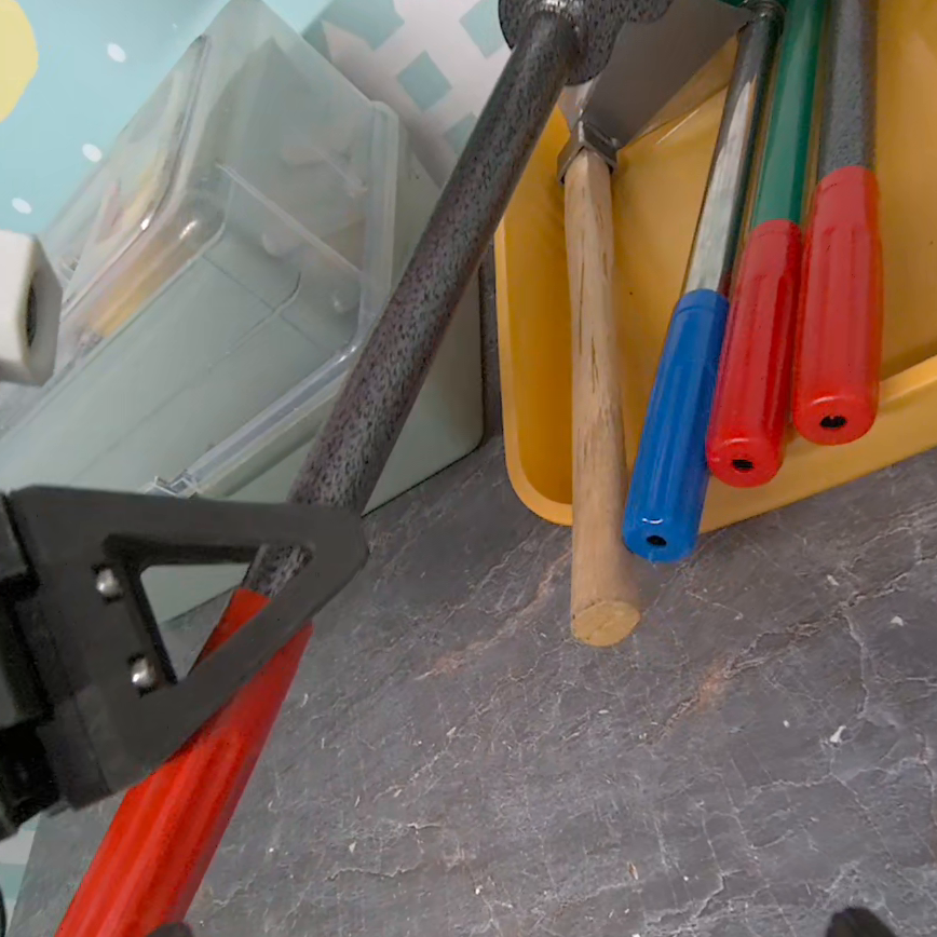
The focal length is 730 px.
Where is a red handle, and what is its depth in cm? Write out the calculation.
Pixel: (843, 272)
Opposite edges: (804, 303), (882, 308)
Span in the image = √((882 - 804)² + (308 - 303)²) = 78 px
Real span ≈ 2.5 cm
Depth = focal length × real span / span in the image = 730 × 2.5 / 78 = 23.4 cm
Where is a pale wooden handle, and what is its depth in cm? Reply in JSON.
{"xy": [606, 582], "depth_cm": 24.5}
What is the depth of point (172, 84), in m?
0.419
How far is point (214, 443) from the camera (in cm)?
43.7
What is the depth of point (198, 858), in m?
0.175
